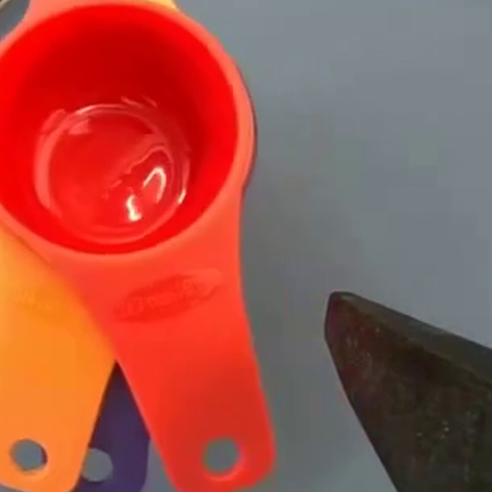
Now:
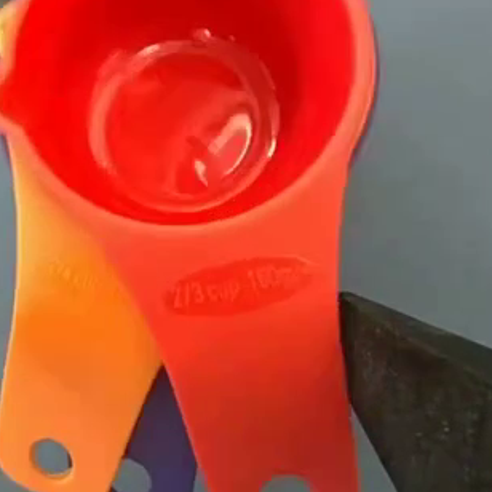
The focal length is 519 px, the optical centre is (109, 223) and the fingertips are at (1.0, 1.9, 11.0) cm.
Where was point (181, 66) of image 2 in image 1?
[107, 123]
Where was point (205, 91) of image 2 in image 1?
[128, 143]
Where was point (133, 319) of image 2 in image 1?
[89, 329]
